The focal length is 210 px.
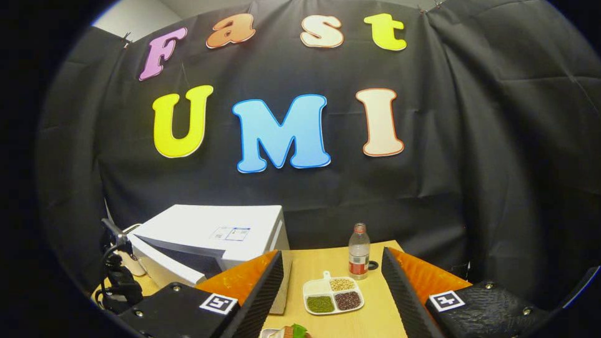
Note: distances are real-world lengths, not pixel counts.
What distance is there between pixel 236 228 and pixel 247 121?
1.441 feet

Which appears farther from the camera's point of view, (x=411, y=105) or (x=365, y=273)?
(x=411, y=105)

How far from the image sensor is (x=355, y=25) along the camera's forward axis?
64.4 centimetres

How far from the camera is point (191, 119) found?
68.8 centimetres

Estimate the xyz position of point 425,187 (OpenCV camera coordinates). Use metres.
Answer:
(0.491, 0.087, 0.678)

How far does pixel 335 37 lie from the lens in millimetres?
655

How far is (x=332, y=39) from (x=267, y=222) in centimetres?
81.2

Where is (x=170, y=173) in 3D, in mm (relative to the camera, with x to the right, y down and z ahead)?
(-558, 21, 718)

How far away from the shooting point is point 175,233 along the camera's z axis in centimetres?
41.3

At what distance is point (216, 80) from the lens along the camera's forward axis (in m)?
0.67

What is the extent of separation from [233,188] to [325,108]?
0.49 metres

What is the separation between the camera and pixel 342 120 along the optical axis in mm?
702

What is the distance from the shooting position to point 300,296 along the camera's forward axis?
452 mm

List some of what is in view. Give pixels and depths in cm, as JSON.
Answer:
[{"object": "divided dish", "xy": [333, 297], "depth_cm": 42.0}]

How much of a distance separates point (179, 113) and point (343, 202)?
2.572ft

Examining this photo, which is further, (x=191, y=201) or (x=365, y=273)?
(x=191, y=201)

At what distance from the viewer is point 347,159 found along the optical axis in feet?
2.36

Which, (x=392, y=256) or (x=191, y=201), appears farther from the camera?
(x=191, y=201)
